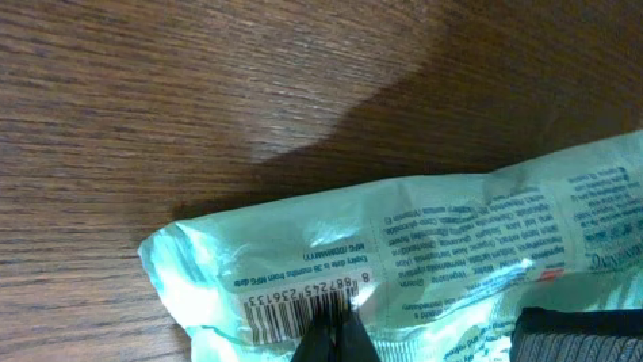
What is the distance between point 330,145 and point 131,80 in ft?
0.141

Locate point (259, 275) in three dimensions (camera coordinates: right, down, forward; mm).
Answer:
(-13, 19, 90)

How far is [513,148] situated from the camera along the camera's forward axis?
0.423ft

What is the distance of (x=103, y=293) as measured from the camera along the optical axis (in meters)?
0.091

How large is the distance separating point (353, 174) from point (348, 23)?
0.035m

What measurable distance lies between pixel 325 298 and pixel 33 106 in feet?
0.208

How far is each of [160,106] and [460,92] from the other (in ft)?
0.236

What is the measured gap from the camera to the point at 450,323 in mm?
98

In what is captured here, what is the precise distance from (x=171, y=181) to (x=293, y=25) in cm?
3.8

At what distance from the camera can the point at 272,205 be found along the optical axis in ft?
0.306

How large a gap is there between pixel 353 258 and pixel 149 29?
0.191 ft

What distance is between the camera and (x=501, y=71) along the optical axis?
11.4 cm

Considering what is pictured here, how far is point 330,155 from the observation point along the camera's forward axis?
0.332 ft

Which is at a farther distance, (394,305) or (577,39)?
(577,39)

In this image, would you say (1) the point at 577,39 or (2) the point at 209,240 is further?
(1) the point at 577,39

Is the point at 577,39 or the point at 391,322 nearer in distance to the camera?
the point at 391,322

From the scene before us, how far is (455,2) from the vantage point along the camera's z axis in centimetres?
9.9

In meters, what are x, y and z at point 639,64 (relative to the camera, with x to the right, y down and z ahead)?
(0.105, -0.039, 0.140)

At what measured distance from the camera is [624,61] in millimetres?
136

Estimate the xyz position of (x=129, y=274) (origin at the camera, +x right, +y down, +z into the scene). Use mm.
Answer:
(-40, 19, 92)

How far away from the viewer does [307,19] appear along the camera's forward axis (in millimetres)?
86
